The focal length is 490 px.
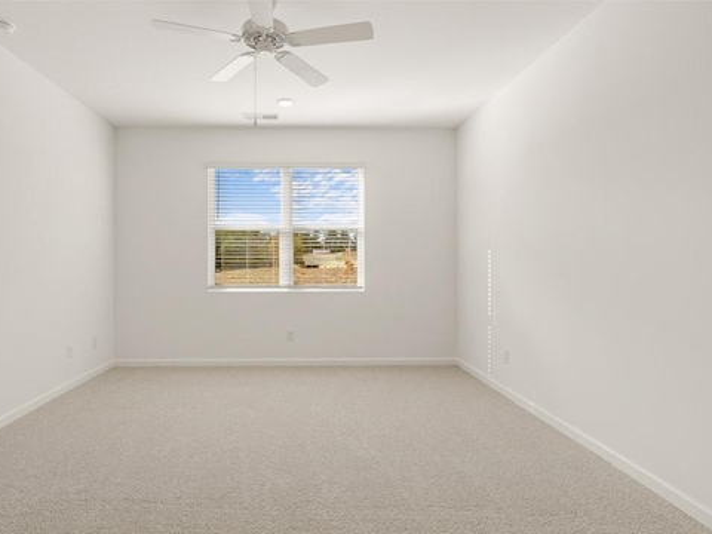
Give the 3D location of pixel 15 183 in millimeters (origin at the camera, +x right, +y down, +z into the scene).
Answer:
(-2453, -604, 3288)

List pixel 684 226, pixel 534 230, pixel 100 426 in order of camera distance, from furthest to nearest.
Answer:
pixel 534 230
pixel 100 426
pixel 684 226

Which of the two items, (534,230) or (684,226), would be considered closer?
(684,226)

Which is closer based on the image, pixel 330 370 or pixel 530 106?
pixel 530 106

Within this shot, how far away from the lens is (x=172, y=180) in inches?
201

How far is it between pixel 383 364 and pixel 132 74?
367cm

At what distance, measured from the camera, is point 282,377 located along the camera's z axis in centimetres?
468

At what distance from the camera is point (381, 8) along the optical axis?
2.85 m

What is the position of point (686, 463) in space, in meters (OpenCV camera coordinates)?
(1.48, 0.89, 2.36)

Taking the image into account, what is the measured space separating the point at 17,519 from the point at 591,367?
308 centimetres

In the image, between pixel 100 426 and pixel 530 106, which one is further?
pixel 530 106

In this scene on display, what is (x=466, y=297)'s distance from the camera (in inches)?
204

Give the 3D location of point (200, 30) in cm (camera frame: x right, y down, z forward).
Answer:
(-78, -118, 237)

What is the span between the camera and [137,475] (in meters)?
2.41

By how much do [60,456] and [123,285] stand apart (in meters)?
2.68

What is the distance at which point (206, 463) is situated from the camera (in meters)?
2.60

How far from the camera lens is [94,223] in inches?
179

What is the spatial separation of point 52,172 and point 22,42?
1092mm

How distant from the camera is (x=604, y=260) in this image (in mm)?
2943

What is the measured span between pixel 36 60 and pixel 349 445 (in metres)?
3.44

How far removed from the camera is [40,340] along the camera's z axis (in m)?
3.61

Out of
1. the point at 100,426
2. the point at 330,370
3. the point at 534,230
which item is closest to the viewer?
the point at 100,426

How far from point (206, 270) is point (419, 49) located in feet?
10.1
